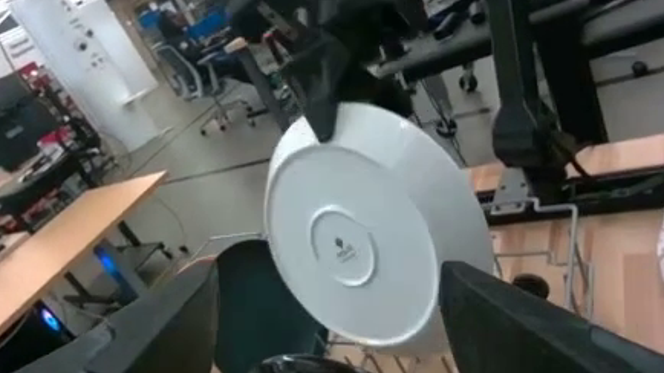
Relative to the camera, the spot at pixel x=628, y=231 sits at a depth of 0.673 m.
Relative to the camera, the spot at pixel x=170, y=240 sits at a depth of 3.348 m.
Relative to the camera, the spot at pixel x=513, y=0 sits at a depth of 0.638 m.
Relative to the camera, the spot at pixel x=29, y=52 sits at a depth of 4.420 m.
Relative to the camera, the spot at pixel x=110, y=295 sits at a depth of 2.872 m.
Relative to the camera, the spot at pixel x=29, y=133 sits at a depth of 2.798 m.
